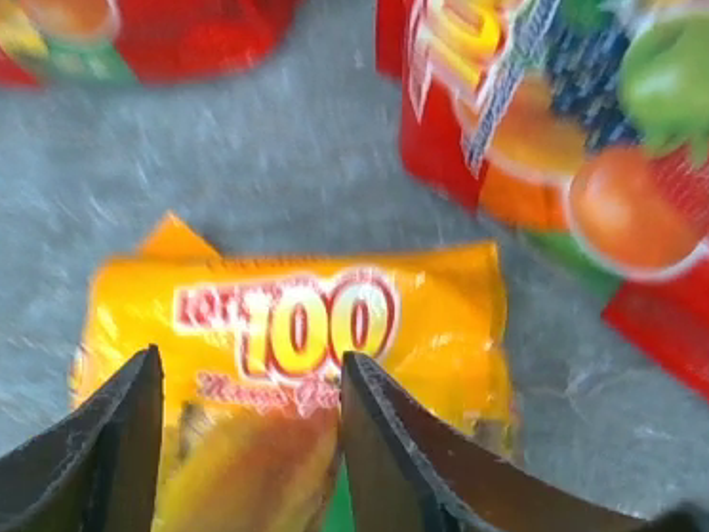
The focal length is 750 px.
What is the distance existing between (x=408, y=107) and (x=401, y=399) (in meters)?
0.146

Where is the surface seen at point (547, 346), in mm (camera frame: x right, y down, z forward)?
(63, 27, 256)

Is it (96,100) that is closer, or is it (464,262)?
(464,262)

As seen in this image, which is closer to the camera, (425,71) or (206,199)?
(425,71)

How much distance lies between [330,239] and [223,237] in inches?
1.69

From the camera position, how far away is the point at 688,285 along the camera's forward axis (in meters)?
0.201

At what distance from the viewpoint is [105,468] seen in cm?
9.0

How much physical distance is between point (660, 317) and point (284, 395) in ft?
0.351

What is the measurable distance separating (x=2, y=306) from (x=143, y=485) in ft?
0.710

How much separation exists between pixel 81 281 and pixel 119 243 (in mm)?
22

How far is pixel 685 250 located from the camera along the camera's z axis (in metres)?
0.198

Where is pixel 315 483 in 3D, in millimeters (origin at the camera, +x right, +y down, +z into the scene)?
(-11, 60, 205)

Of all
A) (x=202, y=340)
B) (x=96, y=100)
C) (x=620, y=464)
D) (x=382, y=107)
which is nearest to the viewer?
(x=202, y=340)

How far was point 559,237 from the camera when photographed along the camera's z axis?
0.739ft

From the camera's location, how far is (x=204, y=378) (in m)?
0.225

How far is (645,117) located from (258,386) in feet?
0.412

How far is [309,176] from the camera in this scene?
287 millimetres

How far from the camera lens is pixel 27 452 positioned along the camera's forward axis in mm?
91

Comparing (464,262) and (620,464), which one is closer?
(464,262)

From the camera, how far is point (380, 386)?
124mm

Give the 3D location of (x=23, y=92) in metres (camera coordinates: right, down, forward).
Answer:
(-0.151, -0.080, 0.324)

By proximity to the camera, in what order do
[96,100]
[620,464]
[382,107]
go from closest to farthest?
[620,464] < [382,107] < [96,100]

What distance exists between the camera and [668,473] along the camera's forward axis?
0.788 ft
